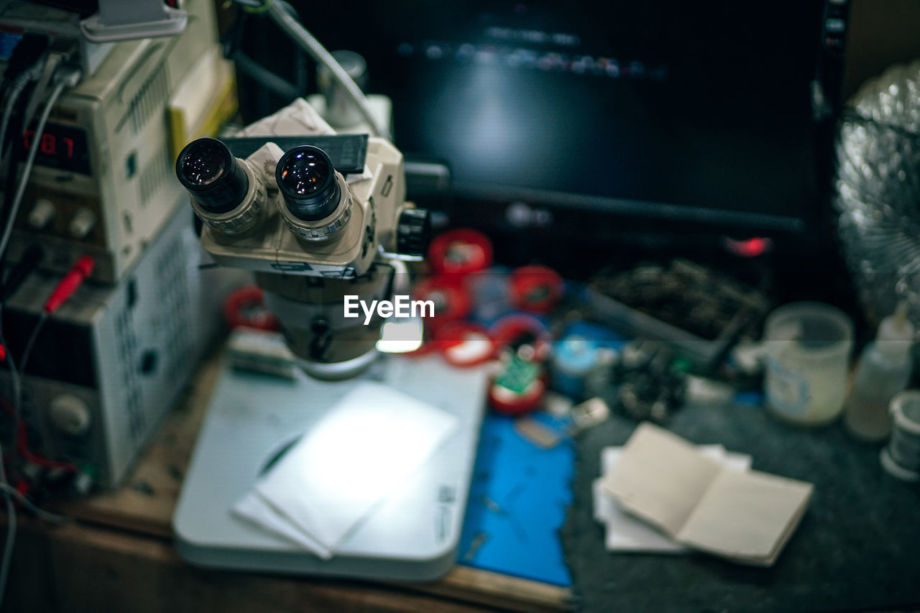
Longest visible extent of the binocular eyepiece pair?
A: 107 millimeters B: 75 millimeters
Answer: A
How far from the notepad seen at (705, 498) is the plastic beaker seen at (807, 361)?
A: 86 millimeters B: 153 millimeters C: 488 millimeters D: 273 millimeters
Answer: B
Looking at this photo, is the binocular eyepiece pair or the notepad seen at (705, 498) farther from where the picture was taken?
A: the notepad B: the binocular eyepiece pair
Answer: A
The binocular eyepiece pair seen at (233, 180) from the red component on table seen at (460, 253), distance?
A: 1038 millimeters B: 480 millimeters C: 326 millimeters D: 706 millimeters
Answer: B
